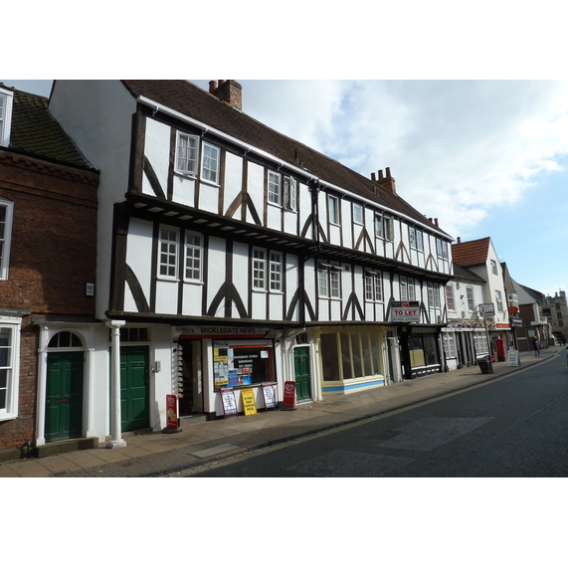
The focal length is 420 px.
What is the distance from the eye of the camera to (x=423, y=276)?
25.7 m

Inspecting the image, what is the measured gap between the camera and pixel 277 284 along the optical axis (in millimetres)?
15750

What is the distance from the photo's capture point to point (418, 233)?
83.2ft

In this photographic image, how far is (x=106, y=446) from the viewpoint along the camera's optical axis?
1034 centimetres

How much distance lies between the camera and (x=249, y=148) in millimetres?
14373

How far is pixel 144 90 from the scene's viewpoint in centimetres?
1247

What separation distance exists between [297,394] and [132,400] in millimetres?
7049

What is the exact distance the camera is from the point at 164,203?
11.5 m

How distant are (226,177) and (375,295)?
35.0 ft

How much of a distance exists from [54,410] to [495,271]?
38.3 meters

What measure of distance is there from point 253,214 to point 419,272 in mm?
13459

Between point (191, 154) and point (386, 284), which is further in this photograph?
point (386, 284)

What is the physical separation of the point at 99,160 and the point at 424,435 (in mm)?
11349

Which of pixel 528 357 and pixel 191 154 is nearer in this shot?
pixel 191 154

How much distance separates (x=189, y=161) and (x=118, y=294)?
4.52 metres

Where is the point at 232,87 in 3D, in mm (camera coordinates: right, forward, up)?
(-2379, 19355, 9056)

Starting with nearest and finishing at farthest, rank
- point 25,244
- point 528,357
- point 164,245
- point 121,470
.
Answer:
1. point 121,470
2. point 25,244
3. point 164,245
4. point 528,357

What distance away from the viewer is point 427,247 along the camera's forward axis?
86.1ft

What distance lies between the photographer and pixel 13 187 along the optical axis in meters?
10.2

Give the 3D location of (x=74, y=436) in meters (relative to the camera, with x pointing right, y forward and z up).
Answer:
(-5.22, 10.53, -3.78)

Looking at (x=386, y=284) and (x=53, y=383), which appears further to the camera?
(x=386, y=284)

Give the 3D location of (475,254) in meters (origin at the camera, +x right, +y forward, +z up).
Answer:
(17.22, 38.26, 2.68)

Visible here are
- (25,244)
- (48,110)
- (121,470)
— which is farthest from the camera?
(48,110)
